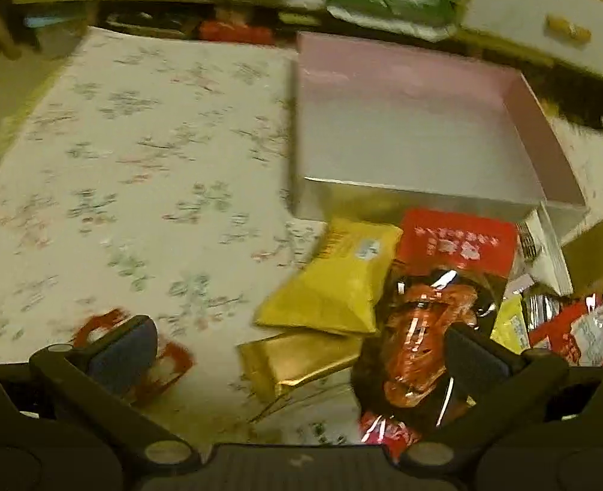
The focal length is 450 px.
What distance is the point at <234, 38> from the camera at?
80.4 cm
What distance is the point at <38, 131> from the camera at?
33.9 cm
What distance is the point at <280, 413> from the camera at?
24.3 cm
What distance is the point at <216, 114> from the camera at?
37.9 cm
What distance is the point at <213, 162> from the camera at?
34.5 cm
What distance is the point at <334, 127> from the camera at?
39.2 cm
